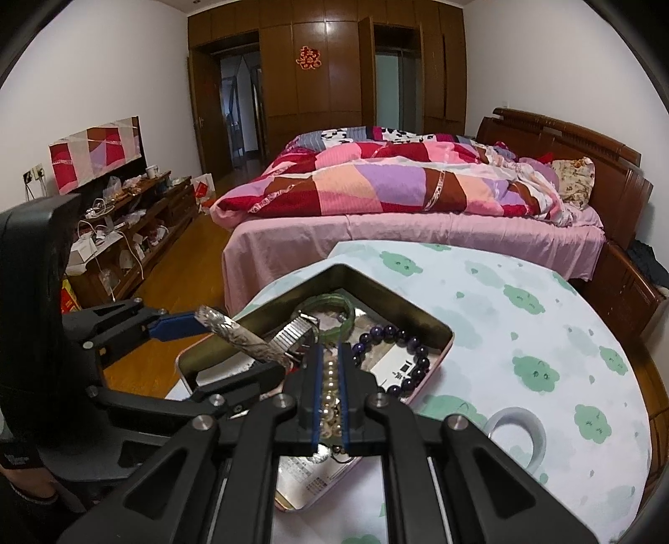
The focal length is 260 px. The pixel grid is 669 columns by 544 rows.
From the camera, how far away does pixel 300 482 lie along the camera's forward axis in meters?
0.14

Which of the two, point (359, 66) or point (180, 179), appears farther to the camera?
point (359, 66)

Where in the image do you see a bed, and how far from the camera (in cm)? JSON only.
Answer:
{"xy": [418, 226], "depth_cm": 80.8}

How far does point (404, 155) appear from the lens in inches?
39.53

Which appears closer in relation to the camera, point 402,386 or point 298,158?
point 402,386

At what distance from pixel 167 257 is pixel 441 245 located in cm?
180.0

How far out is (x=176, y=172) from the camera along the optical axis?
87.31 inches

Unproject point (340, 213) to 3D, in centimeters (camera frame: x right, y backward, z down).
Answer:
(4.7, -82.2, -23.8)

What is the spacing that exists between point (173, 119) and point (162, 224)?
138.4 centimetres

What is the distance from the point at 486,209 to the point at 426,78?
2.64m

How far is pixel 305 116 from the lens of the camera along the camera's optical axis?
263.0 centimetres

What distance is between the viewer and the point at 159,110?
1670 millimetres

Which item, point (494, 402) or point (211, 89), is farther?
point (211, 89)

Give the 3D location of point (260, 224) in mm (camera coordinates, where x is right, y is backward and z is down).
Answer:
(-220, -818, -202)

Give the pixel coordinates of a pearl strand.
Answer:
(330, 385)

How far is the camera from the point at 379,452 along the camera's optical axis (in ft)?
0.21

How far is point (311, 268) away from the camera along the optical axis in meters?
0.35

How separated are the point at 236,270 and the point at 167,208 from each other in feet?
4.41

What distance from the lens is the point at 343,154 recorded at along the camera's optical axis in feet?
3.29
